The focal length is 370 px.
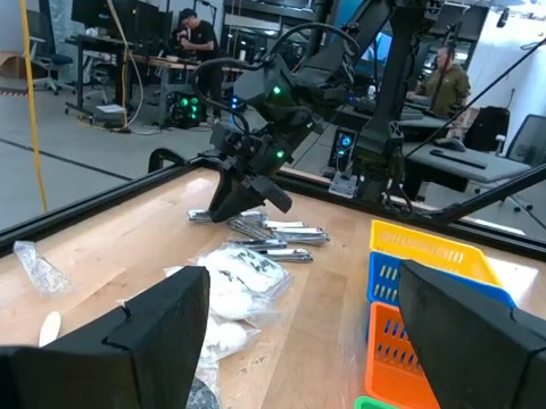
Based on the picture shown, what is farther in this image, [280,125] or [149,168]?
[149,168]

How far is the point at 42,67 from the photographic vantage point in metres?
4.017

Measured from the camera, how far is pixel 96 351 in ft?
0.183

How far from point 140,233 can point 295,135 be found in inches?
9.97

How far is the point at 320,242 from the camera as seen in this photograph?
58.6 cm

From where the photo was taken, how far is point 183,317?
81 millimetres

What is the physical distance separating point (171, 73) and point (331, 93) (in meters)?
3.425

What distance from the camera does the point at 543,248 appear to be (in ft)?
2.221

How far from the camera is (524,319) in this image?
6.9 cm

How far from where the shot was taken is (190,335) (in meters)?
0.086

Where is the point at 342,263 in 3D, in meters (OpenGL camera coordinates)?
(0.102, -0.085, -0.538)

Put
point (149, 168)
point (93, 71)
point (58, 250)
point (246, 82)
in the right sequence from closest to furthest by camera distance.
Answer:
point (58, 250)
point (246, 82)
point (149, 168)
point (93, 71)

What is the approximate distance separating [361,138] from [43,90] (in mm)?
4682

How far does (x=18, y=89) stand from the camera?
3954mm

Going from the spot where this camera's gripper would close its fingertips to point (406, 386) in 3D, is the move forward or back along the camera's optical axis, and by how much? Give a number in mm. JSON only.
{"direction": "forward", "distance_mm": 219}

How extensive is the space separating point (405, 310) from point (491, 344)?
3.3 cm

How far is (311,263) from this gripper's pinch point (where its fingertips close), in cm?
41.6

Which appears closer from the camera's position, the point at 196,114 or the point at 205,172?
the point at 205,172

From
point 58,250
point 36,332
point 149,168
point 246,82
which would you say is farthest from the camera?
point 149,168

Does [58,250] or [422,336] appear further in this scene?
[58,250]

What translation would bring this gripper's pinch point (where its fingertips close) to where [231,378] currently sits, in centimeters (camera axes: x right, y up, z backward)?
(-4.3, -12.4, -19.2)

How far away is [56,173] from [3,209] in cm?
59.7

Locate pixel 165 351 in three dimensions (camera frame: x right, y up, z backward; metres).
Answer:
(-0.021, -0.029, -0.072)

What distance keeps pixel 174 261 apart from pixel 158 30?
347.3cm

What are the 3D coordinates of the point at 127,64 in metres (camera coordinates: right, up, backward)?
(-1.373, 1.328, -3.458)

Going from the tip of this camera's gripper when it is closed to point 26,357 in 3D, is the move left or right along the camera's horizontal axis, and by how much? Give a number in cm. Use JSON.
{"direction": "left", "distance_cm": 3.4}

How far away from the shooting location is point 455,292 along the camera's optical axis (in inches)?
3.25
